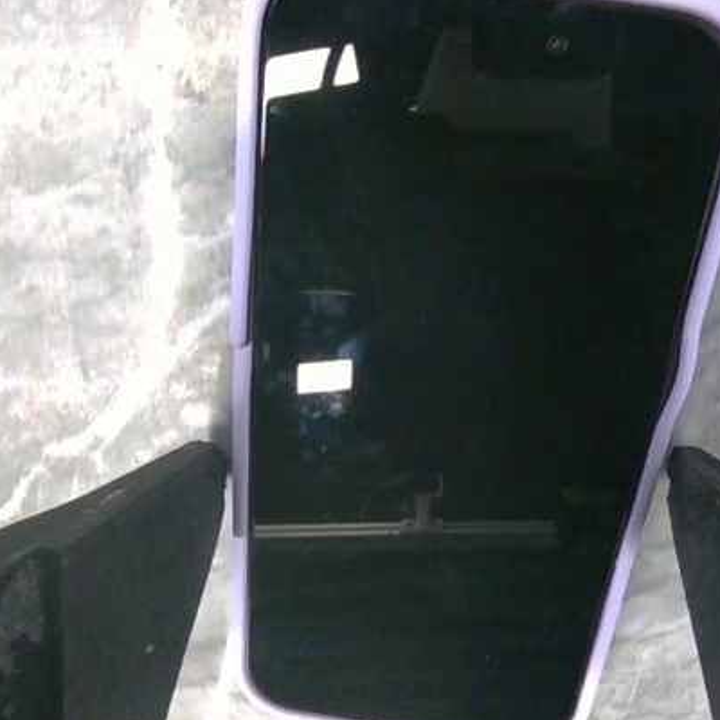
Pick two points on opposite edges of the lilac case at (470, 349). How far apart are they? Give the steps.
True size ≈ 8.2 cm
Opposite edges: (230, 314), (690, 381)
Size in pixels = √((690 − 230)² + (381 − 314)²) = 465 px
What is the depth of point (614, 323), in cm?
13.6
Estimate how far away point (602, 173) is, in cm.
12.5
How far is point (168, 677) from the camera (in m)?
0.12
